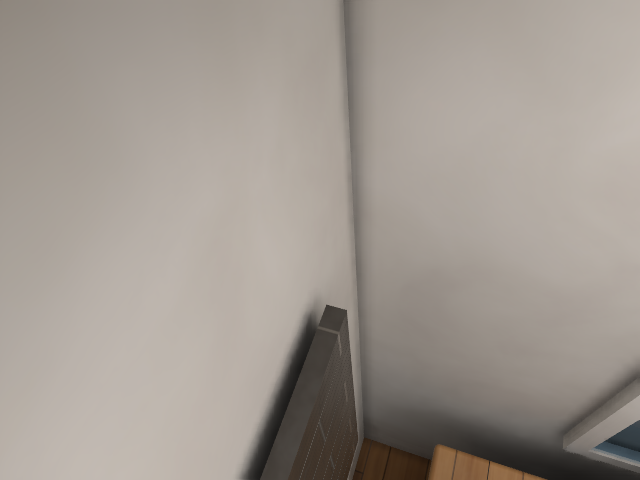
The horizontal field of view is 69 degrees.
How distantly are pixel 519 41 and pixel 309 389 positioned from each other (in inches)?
19.91

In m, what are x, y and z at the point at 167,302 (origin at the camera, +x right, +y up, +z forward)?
(-0.111, -0.045, 0.340)

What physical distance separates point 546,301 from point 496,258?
152mm

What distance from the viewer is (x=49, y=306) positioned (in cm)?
23.7

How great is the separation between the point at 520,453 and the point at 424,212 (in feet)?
4.177

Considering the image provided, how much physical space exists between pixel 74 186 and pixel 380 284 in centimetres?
87.0

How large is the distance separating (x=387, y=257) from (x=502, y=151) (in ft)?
1.192

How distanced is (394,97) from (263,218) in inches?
11.48

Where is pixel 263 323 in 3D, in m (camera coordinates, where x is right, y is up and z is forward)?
(-0.066, -0.097, 0.544)

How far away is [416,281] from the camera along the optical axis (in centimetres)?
99.5

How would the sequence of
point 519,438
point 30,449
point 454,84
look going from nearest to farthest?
point 30,449 → point 454,84 → point 519,438

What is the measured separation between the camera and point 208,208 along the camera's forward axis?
36.6 cm

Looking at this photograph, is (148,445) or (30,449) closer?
(30,449)

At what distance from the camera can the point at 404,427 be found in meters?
1.876

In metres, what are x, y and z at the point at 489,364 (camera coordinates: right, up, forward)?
(0.429, -0.315, 1.187)

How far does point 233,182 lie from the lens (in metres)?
0.396

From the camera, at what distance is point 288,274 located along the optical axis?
1.942ft

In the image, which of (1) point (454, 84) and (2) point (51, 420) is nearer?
(2) point (51, 420)

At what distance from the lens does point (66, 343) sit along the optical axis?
25.4 centimetres

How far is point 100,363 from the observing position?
284 millimetres

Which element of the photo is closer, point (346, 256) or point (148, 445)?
point (148, 445)

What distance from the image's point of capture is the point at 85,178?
0.790ft

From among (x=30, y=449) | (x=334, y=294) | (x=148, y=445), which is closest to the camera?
(x=30, y=449)
